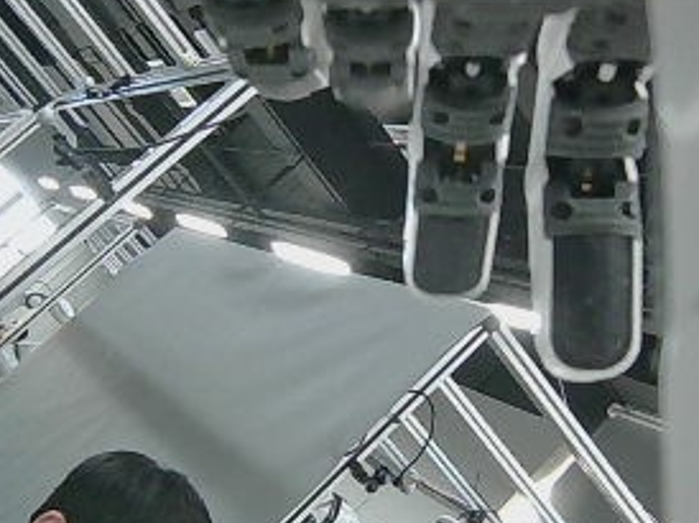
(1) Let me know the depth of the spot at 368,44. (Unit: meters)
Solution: Roughly 0.187 meters from the viewpoint.
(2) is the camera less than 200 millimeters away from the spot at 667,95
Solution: yes
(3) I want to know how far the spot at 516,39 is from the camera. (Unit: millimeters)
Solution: It's 187 millimeters away.
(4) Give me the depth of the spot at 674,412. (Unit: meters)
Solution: The depth is 0.097 meters.
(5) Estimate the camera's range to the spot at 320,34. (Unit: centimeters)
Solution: It's roughly 19.2 centimeters from the lens.
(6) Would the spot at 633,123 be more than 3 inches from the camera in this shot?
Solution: yes
